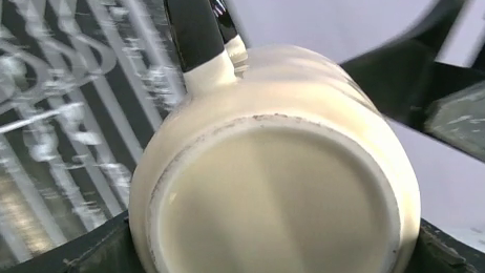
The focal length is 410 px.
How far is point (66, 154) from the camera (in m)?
0.366
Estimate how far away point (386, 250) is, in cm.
11.2
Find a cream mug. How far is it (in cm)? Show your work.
Pixel: (275, 210)
Edges: (150, 141), (417, 186)
Size in pixels = sqrt((417 - 150)**2 + (186 - 141)**2) = 271 px
True size ~ 7.2 cm
Distance from the camera = focal length * true size / size in pixels = 410 * 7.2 / 271 = 10.9 cm
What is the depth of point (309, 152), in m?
0.102
